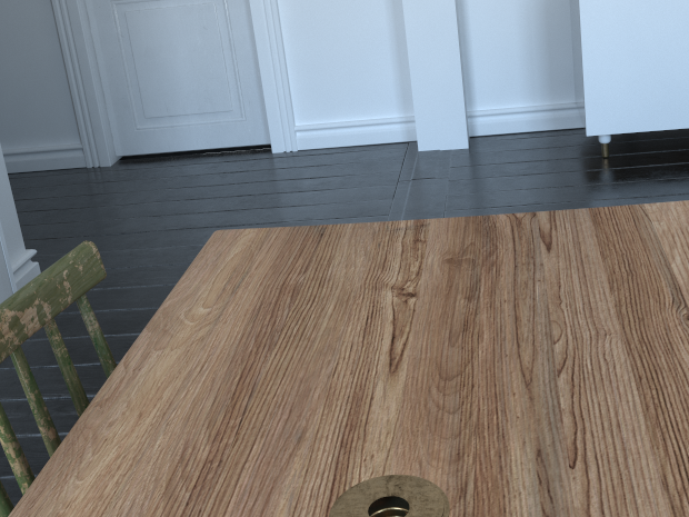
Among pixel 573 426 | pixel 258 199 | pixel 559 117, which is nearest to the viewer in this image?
pixel 573 426

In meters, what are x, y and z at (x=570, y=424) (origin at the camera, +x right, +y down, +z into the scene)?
(0.22, 0.16, 0.95)

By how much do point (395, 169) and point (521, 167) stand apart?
1.78 ft

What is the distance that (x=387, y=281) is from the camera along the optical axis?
4.32 ft

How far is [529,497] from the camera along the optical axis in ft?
2.83

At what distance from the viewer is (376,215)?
365 centimetres

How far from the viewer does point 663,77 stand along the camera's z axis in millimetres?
3685

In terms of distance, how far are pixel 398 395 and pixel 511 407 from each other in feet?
0.40

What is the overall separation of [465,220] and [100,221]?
2.76m

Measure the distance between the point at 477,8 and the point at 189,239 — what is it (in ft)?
5.42

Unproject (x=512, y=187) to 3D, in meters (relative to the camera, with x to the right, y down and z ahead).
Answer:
(0.65, -0.27, 3.74)

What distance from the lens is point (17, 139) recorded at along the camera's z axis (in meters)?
4.79

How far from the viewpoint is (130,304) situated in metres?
3.18

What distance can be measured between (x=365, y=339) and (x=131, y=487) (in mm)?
334

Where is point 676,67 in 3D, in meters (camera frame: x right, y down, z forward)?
(1.28, -0.73, 3.66)

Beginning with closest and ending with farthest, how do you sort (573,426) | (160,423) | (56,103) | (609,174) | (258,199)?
(573,426) < (160,423) < (609,174) < (258,199) < (56,103)

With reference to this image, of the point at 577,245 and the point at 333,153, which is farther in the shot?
the point at 333,153

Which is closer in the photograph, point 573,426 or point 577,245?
point 573,426

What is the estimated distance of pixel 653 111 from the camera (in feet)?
12.3

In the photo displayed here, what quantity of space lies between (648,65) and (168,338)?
2.93 m

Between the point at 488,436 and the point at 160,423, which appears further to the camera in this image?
the point at 160,423

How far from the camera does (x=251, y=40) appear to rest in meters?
4.48

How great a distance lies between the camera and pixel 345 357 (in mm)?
1138
